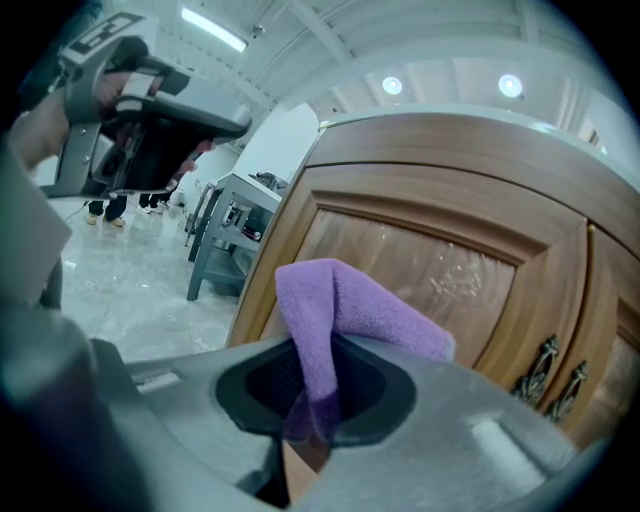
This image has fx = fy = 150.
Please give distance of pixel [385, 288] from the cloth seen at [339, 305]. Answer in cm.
3.5 centimetres

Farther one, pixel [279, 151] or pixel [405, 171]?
pixel [279, 151]

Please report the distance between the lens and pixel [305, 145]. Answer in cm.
329.7 centimetres

